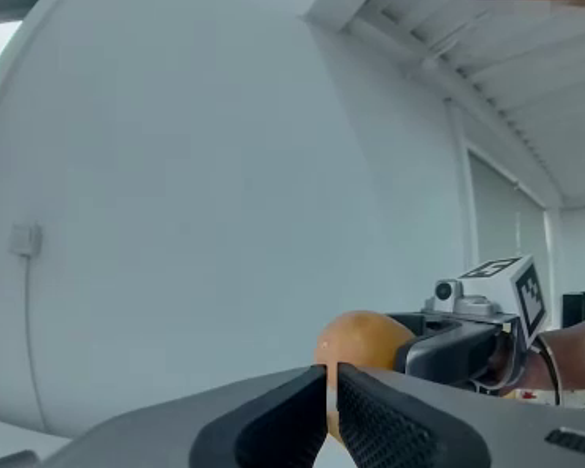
Between pixel (x=104, y=308) and pixel (x=445, y=153), the lens is nearest to pixel (x=104, y=308).
Between pixel (x=183, y=390) and pixel (x=324, y=112), the lens is nearest to pixel (x=183, y=390).
Between pixel (x=488, y=141) and pixel (x=360, y=232), the lens is nearest to pixel (x=360, y=232).
Pixel (x=324, y=197) is at a depth of 35 inches.
Pixel (x=104, y=308) and pixel (x=360, y=232) sit about 36 inches from each other.
As the crow flies, pixel (x=324, y=197) to pixel (x=324, y=112) is 16 inches.
